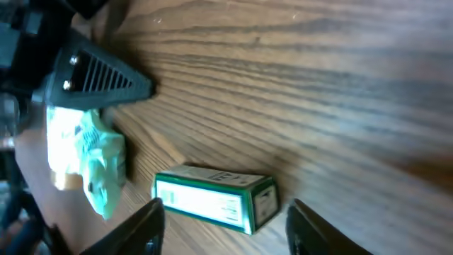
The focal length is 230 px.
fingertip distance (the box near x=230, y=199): 3 centimetres
